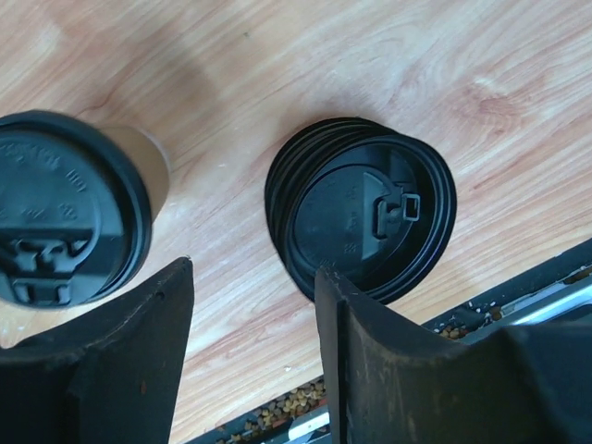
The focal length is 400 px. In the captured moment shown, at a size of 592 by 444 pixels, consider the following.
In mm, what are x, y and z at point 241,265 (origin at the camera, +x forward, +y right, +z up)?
(276, -38, -30)

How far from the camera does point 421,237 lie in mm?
212

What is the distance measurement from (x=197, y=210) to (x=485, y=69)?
195 millimetres

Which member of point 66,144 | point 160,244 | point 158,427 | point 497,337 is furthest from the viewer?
point 160,244

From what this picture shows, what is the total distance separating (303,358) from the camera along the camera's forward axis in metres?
0.30

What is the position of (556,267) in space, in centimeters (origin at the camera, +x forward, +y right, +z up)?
(29.7, 18.7, -3.3)

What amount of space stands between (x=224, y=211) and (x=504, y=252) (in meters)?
0.19

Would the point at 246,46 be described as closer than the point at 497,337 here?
No

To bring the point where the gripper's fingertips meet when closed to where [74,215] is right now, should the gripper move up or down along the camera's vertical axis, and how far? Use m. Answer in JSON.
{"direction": "up", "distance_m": 0.020}

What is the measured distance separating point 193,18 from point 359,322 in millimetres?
207

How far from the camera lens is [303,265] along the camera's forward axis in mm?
196

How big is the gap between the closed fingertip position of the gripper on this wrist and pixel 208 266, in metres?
0.14

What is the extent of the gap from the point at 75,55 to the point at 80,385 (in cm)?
23.2

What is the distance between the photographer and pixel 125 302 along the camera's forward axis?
0.10 m

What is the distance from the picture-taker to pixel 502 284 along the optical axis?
0.987 feet

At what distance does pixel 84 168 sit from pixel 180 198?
0.11m

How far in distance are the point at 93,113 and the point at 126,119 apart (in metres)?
0.02

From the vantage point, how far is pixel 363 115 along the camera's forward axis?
24.3cm

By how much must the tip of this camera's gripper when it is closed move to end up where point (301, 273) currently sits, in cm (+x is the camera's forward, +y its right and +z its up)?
(4.7, 1.8, -0.8)

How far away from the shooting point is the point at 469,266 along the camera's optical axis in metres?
0.28

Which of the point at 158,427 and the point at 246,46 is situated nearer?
the point at 158,427

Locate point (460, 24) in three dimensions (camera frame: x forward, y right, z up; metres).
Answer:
(0.227, 0.092, 0.111)

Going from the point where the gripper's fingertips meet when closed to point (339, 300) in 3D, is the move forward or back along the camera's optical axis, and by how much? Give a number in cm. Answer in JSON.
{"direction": "back", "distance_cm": 4.8}

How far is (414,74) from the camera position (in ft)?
0.77

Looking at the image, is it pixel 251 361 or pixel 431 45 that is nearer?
pixel 431 45

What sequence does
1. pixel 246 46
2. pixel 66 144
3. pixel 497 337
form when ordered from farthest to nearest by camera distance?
pixel 246 46 > pixel 66 144 > pixel 497 337

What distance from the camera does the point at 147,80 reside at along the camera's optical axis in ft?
0.77
